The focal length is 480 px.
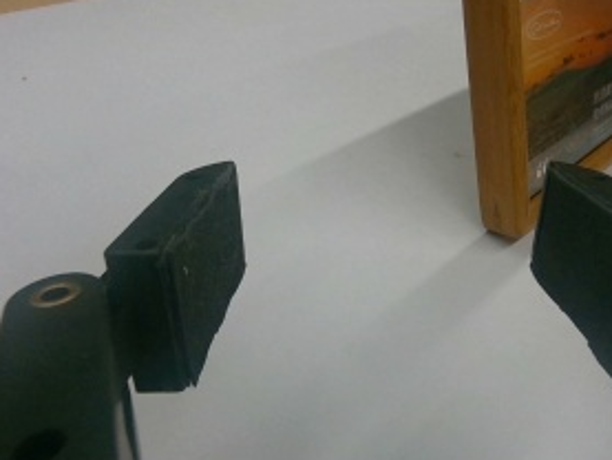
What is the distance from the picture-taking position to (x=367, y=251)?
8.61 inches

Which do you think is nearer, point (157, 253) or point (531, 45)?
point (157, 253)

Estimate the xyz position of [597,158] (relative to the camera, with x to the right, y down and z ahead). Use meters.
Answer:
(0.163, -0.040, 0.249)

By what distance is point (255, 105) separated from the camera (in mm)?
299

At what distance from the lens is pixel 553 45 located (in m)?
0.20

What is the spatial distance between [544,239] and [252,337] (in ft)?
0.39

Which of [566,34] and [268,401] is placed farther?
[566,34]

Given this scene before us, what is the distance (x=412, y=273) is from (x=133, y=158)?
0.15 meters

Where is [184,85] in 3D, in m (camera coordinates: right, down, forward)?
(-0.075, -0.091, 0.310)

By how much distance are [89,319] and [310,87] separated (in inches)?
10.77

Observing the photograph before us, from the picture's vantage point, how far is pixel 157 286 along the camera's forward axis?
0.07 m

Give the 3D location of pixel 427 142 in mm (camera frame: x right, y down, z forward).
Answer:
(73, -52, 281)

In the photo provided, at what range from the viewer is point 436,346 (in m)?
0.18

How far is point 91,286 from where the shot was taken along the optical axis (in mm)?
75

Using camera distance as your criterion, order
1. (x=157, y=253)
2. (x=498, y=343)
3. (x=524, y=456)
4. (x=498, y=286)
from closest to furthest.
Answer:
(x=157, y=253), (x=524, y=456), (x=498, y=343), (x=498, y=286)

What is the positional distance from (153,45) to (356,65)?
5.63 inches

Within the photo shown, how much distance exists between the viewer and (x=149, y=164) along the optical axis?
25.4 cm

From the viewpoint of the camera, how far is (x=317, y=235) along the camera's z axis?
225mm

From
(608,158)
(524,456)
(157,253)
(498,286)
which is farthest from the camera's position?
(608,158)

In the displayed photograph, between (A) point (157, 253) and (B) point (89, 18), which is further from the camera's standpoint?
(B) point (89, 18)

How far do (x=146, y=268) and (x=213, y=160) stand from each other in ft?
0.63

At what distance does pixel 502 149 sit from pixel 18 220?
0.21 meters

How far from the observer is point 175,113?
28.7 centimetres
